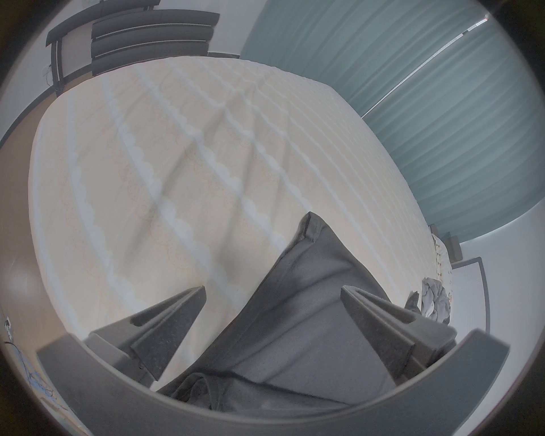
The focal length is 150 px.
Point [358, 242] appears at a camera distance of 9.9 inches.
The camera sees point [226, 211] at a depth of 6.2 inches.
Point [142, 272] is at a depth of 3.9 inches.
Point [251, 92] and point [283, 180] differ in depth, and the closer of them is point [283, 180].
